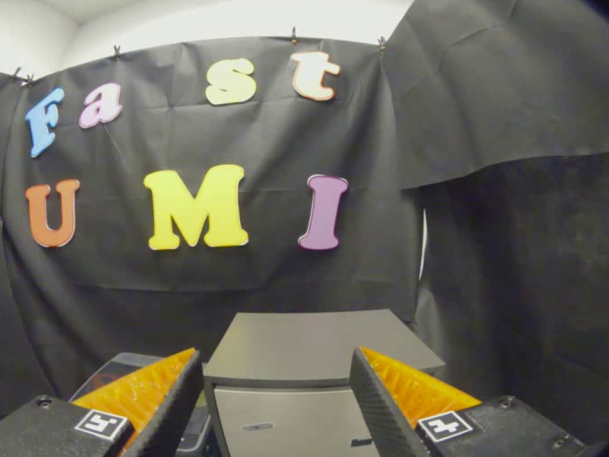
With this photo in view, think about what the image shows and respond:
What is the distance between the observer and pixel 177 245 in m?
0.56

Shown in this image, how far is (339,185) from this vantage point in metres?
0.61

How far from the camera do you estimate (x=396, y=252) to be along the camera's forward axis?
59.1cm

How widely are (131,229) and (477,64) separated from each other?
32.92 inches

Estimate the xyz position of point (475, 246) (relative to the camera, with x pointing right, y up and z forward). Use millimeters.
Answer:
(338, -37, 497)

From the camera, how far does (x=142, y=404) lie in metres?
0.07

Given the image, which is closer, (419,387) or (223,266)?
(419,387)

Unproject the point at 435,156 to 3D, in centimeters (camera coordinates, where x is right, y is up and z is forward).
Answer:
(26.3, 16.6, 51.8)

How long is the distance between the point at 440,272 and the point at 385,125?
39.6cm

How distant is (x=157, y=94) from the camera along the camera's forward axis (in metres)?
0.56

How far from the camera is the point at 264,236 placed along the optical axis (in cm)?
58.6

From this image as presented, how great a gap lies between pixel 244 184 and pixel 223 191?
0.156ft

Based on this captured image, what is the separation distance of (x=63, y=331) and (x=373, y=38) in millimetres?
1215

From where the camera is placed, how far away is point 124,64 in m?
0.54

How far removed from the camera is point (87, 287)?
51.5cm

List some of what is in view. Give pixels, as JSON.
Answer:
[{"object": "silver-grey box-shaped appliance", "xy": [297, 417]}]
